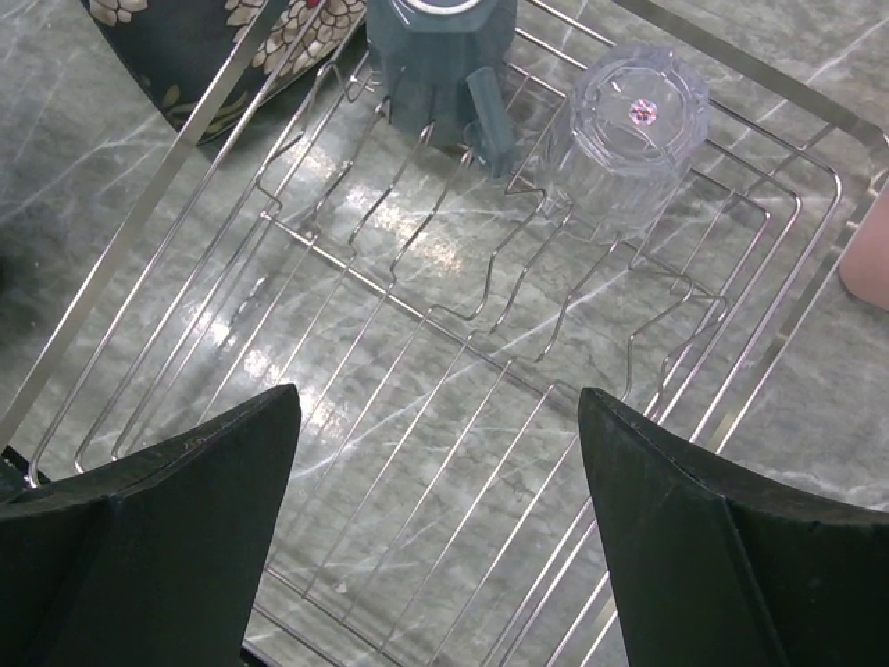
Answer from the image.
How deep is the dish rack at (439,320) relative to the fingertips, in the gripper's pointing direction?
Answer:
16.5 centimeters.
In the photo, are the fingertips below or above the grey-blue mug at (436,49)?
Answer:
Below.
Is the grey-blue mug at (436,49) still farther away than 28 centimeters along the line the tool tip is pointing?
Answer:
No.
